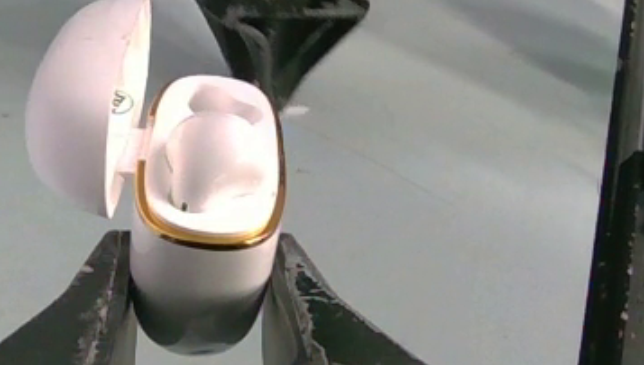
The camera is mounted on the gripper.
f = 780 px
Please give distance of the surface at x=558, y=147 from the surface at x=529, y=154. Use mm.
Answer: 25 millimeters
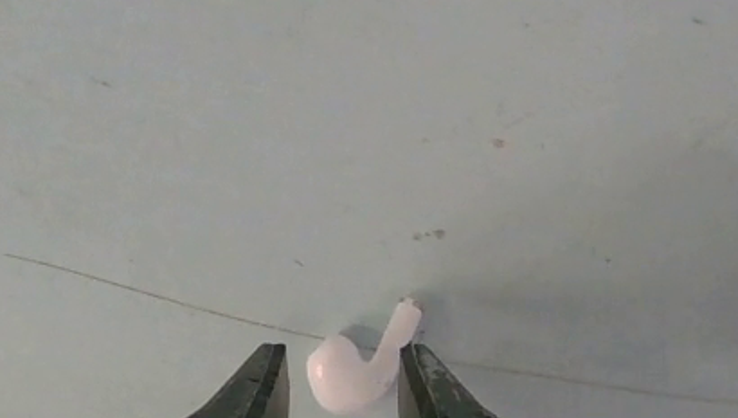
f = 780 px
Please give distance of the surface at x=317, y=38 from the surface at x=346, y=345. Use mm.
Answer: 70 millimeters
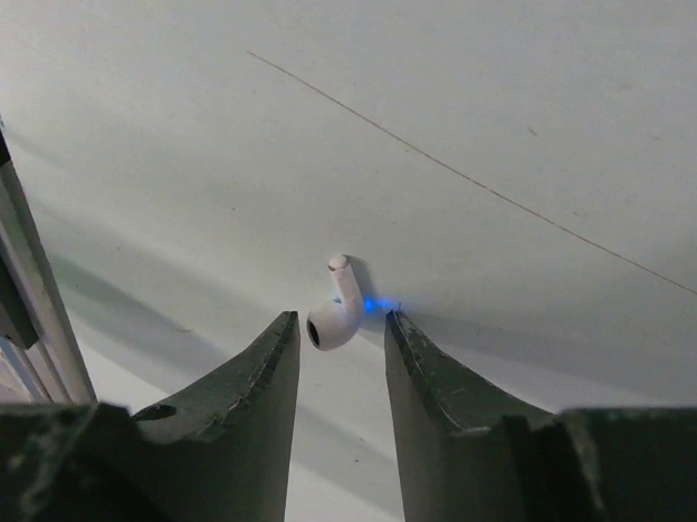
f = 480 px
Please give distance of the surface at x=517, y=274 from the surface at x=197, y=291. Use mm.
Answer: 125 millimeters
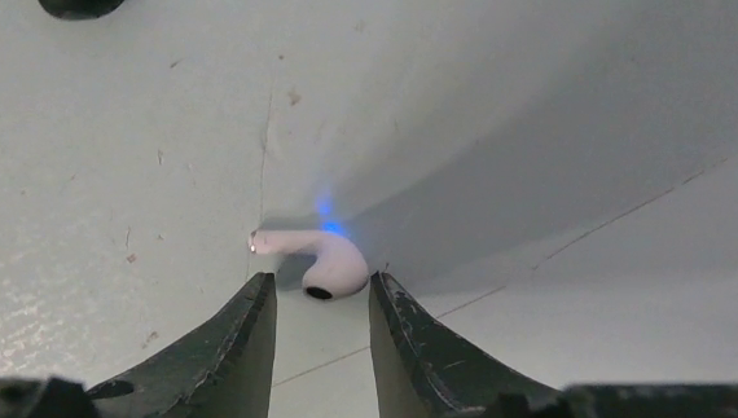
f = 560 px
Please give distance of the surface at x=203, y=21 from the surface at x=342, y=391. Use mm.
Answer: 109 millimeters
